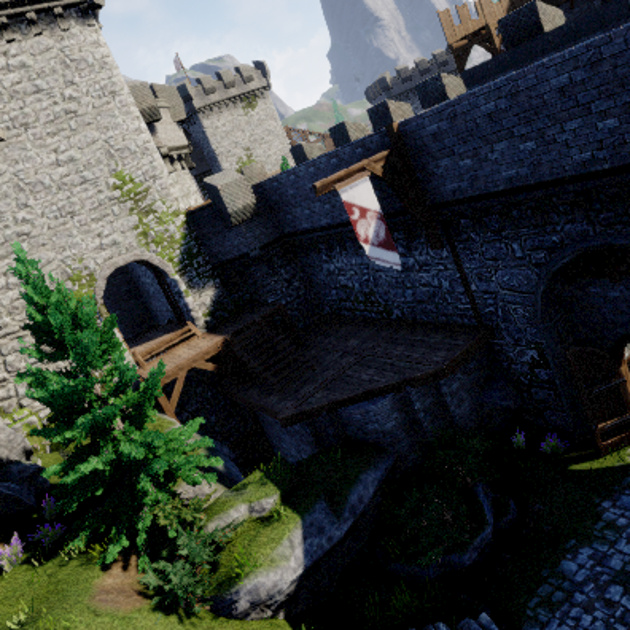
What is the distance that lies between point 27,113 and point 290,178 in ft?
32.9

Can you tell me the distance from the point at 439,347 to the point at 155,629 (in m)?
10.5

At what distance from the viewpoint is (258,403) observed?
18215mm

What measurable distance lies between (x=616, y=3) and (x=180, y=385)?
701 inches

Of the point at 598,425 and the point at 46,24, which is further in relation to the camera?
the point at 46,24

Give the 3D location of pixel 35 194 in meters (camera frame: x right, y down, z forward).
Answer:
(-10.42, -4.57, 18.92)

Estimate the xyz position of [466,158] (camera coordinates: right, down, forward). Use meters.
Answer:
(4.03, -4.20, 13.09)

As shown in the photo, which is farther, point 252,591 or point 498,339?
point 498,339

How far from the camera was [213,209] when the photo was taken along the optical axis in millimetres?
21635

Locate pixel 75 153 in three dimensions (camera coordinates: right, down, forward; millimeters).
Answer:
(-9301, -6363, 19522)

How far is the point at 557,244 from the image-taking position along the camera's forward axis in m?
12.9

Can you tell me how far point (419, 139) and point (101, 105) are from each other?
43.8 feet

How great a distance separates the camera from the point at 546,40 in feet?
44.0

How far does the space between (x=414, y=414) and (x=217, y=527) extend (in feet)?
21.4

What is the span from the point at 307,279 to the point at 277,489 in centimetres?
1202

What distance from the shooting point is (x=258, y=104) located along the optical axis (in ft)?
190

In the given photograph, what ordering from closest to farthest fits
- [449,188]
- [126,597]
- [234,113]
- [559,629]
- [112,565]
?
[559,629] → [126,597] → [112,565] → [449,188] → [234,113]

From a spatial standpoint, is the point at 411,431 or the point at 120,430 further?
the point at 411,431

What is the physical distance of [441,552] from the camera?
1260cm

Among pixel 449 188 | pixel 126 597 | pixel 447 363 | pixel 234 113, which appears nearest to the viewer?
pixel 126 597

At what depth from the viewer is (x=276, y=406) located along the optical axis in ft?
57.0

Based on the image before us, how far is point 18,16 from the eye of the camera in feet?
59.7

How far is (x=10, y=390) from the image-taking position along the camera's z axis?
724 inches
